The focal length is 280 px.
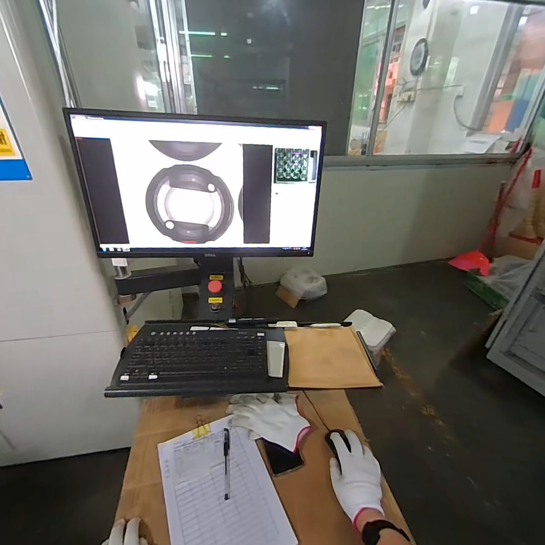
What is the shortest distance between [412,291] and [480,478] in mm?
1300

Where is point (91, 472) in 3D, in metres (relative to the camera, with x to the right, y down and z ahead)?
(-0.833, 0.921, 1.289)

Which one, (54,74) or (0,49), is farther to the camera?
(54,74)

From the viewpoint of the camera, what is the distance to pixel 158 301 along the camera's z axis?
5.096 ft

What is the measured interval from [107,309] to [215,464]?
1.811 ft

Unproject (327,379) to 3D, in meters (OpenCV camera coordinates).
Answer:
(0.123, 0.240, 0.627)

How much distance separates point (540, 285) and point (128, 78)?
209.7 cm

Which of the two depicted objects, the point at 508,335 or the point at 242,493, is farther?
the point at 508,335

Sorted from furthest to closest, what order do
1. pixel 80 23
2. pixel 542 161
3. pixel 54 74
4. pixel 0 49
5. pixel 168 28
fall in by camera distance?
pixel 542 161
pixel 168 28
pixel 80 23
pixel 54 74
pixel 0 49

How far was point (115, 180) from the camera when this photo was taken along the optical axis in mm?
624

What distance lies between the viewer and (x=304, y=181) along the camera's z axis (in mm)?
676

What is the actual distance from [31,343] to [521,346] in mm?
2220

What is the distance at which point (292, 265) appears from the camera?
2.24m

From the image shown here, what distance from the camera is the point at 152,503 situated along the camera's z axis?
1.883 ft

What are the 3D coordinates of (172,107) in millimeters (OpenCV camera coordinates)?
(-588, -977, 1654)

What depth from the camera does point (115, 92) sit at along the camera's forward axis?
114.2 centimetres

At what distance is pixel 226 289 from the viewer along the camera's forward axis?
0.84 metres

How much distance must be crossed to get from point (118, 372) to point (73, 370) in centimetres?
75.1

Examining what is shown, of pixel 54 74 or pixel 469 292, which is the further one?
pixel 469 292

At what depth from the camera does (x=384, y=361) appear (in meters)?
1.68

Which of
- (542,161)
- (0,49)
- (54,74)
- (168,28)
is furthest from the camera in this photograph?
(542,161)

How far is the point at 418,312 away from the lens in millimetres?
2232

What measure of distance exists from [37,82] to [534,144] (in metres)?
2.88
